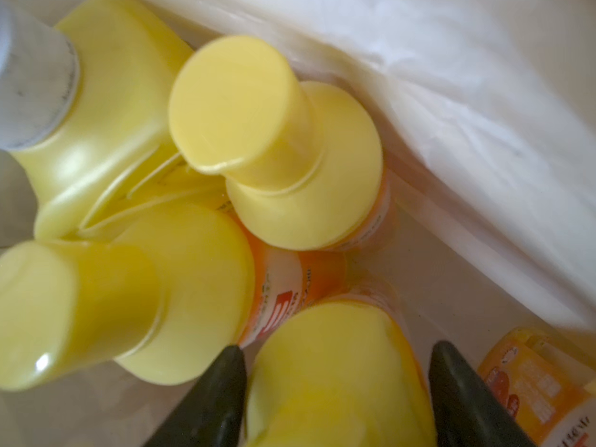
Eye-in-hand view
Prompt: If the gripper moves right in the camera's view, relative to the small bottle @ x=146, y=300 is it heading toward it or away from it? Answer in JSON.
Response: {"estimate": "away from it"}

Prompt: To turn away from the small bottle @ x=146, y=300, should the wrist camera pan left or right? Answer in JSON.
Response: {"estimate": "right"}

